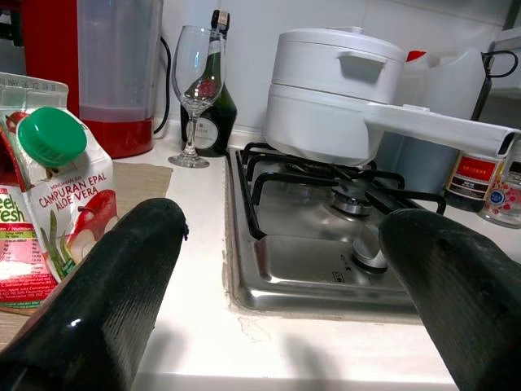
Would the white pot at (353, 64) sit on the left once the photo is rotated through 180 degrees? yes
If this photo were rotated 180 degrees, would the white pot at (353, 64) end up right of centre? no
